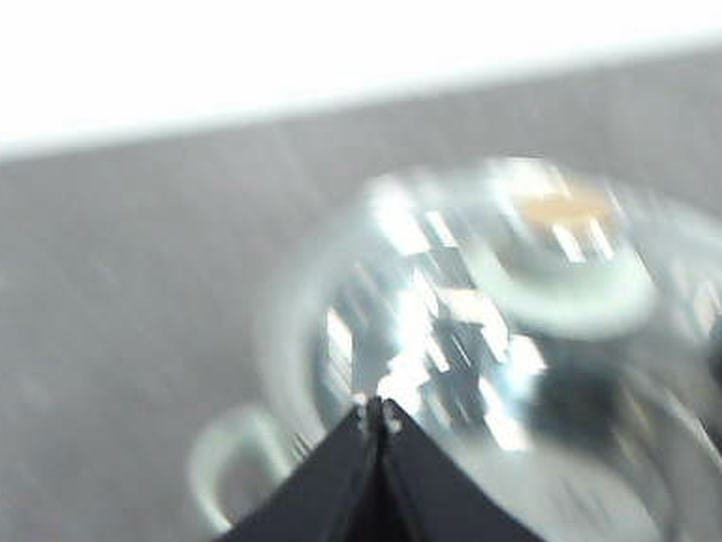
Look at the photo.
[request] The spot at [502, 258] and the spot at [245, 377]: distance in centimeters? Leave out the unit.
[reply] 24.9
[request] The spot at [380, 127] and the spot at [175, 262]: distance in centimeters? Leave out the unit.
[reply] 26.1
[request] The spot at [57, 145] and the spot at [369, 226]: distance in centimeters? Leave out the unit.
[reply] 45.5
[request] Looking at this photo, what's the depth of the spot at [380, 127] in centimeters? Leave out the unit.
[reply] 79.2
[request] I want to know how far the spot at [245, 377] is from the camera. Use centimeters. Leave out the unit.
[reply] 52.3
[request] From where the camera sits, does the spot at [57, 145] lie nearer than the spot at [175, 262]?
[reply] no
